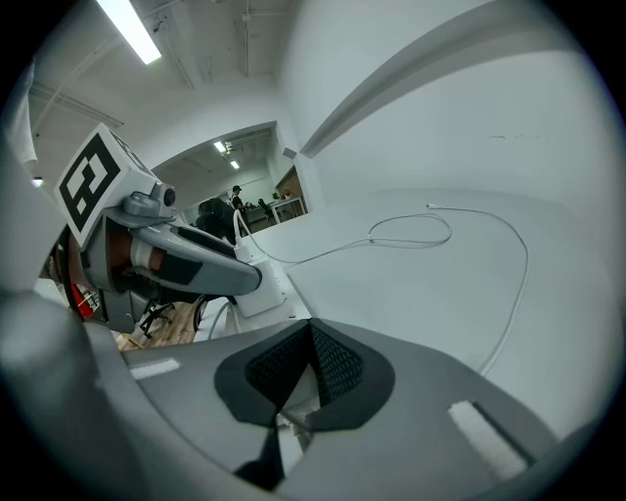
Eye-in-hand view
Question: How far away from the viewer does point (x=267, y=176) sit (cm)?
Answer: It's about 452.6 cm away.

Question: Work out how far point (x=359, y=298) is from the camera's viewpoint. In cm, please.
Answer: Somewhere near 16.3 cm.

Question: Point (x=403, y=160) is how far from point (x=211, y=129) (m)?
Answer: About 2.677 m.

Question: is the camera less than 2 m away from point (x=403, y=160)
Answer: yes

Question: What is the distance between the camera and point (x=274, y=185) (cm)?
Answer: 470.4 cm.

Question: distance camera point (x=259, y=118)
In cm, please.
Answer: It's about 183.4 cm away.

